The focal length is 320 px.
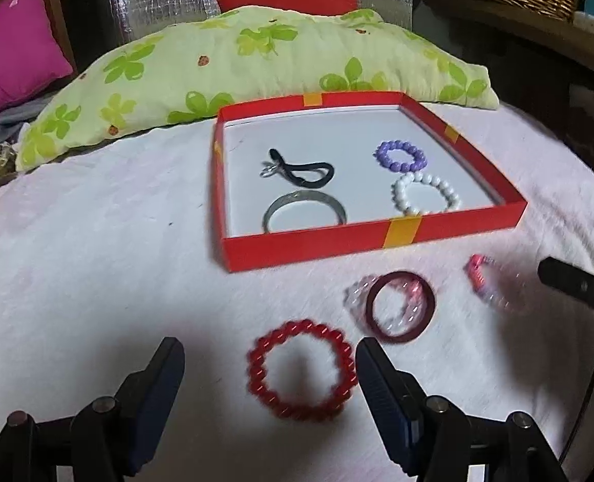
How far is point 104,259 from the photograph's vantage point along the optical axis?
230 millimetres

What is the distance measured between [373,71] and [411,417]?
49.3 centimetres

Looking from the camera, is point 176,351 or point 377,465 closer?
point 176,351

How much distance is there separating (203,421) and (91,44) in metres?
1.111

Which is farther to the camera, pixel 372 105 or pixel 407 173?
pixel 372 105

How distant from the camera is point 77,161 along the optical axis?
38.4 centimetres

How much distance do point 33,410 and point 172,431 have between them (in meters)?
0.111

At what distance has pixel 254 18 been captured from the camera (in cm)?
50.7

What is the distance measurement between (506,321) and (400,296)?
0.083 meters

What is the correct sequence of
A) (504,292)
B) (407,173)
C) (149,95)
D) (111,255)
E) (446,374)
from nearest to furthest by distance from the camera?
(446,374) → (504,292) → (111,255) → (407,173) → (149,95)

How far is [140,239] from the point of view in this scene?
0.246 m

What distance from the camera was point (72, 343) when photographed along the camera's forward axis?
0.173 metres

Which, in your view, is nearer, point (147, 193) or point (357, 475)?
point (357, 475)

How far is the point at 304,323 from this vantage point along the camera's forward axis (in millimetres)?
184

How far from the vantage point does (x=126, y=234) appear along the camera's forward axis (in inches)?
9.91

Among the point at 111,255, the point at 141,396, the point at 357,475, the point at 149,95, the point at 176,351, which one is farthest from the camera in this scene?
the point at 149,95

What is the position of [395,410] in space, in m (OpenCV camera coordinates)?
(0.029, 0.047, 0.076)

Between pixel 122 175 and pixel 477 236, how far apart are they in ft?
1.256

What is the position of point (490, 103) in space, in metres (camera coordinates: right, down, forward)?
(0.382, -0.271, 0.486)

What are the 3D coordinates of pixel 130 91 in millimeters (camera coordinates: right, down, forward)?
(-245, -232, 388)

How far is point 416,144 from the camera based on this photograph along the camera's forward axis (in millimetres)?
342

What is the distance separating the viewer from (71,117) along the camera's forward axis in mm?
388

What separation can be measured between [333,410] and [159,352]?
0.328ft
